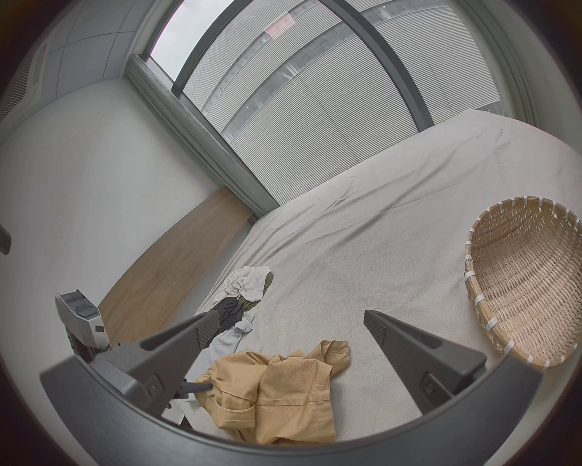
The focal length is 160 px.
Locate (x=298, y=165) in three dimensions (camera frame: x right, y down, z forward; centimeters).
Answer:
(6.2, -55.4, 122.8)

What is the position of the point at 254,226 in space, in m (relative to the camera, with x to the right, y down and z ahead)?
(-0.342, -0.066, 1.445)

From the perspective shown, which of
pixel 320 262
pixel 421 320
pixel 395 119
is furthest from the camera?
pixel 395 119

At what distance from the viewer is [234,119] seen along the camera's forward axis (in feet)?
3.681

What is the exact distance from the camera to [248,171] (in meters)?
1.344

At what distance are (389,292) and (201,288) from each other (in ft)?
3.685

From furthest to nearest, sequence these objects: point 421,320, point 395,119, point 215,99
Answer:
point 215,99
point 395,119
point 421,320

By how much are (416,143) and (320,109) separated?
67.8 cm

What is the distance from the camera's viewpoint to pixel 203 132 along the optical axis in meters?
1.095

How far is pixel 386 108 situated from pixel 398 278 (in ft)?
3.726

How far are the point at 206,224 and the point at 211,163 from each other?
1.888ft

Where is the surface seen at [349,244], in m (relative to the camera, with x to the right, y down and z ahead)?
(0.175, 0.034, 0.454)

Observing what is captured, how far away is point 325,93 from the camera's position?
0.841 meters

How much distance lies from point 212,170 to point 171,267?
3.038 feet

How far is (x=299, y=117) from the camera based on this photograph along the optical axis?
0.991 meters

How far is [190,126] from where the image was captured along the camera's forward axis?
1058 mm

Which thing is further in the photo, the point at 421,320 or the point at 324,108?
the point at 324,108

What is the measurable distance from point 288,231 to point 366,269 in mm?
539

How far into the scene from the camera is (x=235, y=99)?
1.010 metres

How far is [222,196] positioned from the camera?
4.456 feet

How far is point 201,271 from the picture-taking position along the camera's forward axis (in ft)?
3.245

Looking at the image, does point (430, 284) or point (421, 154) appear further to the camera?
point (421, 154)
